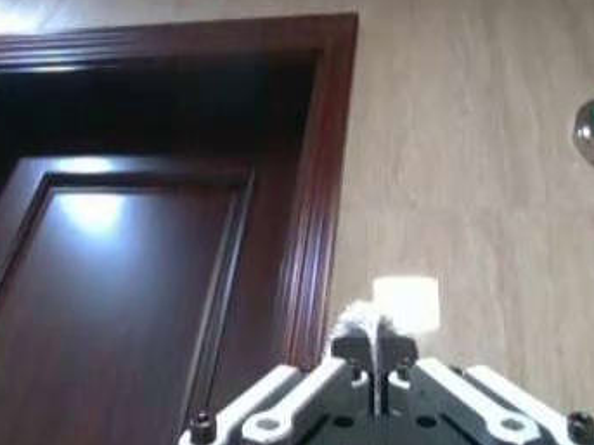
At what distance from the camera does the point at (47, 37) appear?
A. 70.8 cm B. 118.8 cm C. 42.2 cm
=> B
Depth to the point at (348, 245), please.
A. 128.8 cm B. 50.0 cm C. 80.2 cm D. 31.2 cm
=> C
How far off is the point at (68, 232) from whoever took this picture?
A. 49.0 cm B. 106.4 cm
=> B
